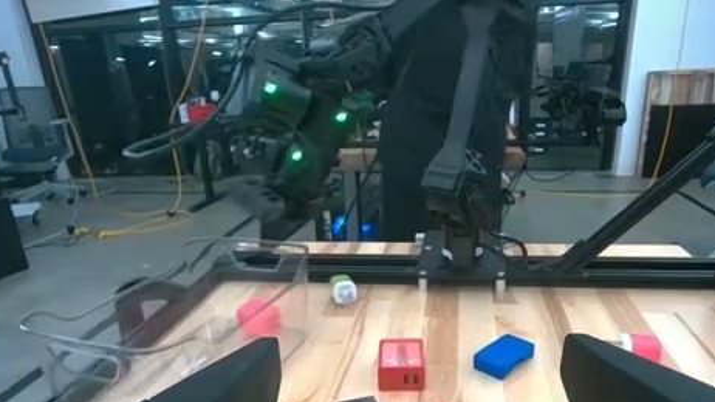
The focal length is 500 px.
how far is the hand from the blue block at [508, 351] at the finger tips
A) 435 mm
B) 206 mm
A) 435 mm
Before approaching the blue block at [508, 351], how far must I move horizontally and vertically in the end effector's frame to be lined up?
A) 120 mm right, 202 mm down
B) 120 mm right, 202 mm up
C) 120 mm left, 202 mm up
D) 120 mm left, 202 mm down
A) 120 mm right, 202 mm down
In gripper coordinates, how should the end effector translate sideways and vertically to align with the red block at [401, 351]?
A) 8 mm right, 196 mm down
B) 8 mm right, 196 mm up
A) 8 mm right, 196 mm down
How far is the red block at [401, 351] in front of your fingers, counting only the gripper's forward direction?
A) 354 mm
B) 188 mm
A) 354 mm
